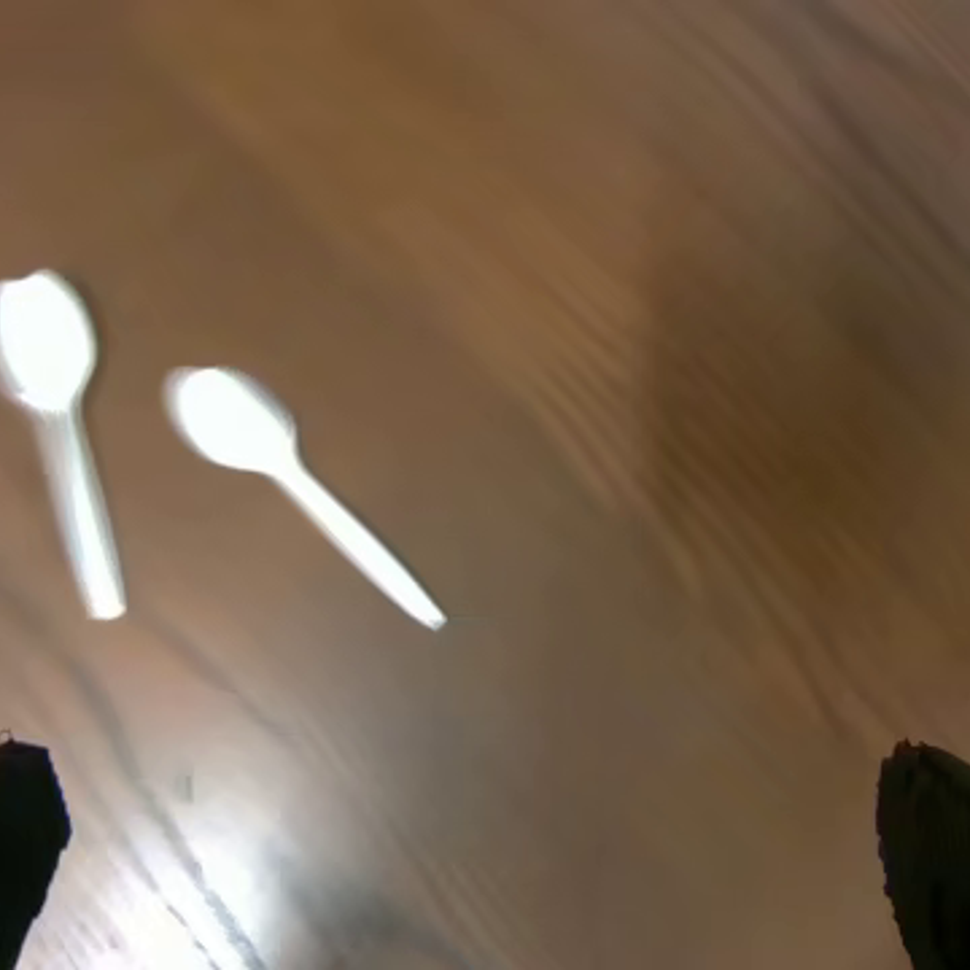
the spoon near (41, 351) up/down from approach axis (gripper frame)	5.7 cm down
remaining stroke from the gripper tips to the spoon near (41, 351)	34.3 cm
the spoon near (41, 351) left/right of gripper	left
